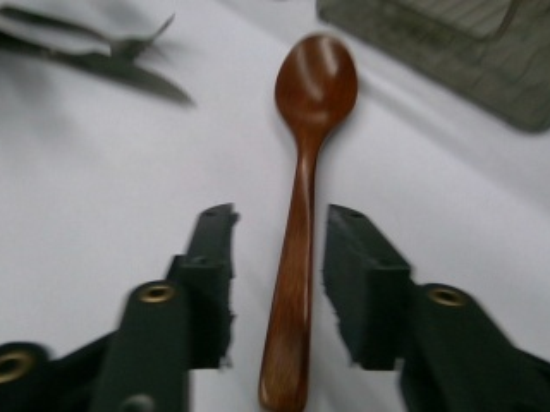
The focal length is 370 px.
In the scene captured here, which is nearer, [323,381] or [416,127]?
[323,381]

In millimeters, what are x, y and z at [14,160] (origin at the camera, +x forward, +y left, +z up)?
(197, 146, 26)

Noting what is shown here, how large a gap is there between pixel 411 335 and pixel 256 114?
0.155 metres

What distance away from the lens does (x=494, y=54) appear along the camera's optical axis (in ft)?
0.551

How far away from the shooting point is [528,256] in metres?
0.146

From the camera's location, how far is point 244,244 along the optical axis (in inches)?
6.20

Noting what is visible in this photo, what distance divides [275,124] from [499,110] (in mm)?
104

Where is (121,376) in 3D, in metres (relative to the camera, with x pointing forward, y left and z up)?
(0.048, 0.021, -0.023)

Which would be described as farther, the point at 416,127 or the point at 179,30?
the point at 179,30

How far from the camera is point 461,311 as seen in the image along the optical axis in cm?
6.7

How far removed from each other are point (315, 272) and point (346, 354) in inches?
1.28

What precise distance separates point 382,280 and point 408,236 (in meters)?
0.089

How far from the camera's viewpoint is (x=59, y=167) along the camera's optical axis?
191 mm

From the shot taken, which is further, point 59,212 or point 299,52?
point 299,52

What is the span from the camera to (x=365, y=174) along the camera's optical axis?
17.3 cm

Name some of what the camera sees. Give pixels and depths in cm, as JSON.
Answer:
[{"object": "wooden spoon", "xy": [305, 172], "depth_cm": 16.1}]

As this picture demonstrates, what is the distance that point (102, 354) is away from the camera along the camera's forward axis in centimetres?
6.2

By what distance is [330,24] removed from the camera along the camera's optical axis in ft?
0.776
